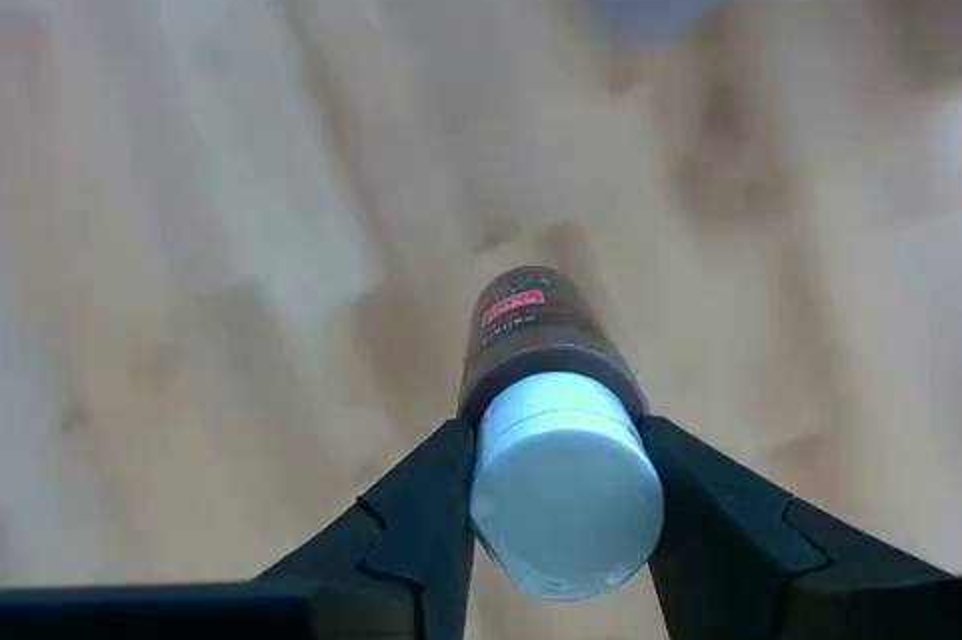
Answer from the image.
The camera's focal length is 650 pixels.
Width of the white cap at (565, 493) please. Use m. 0.025
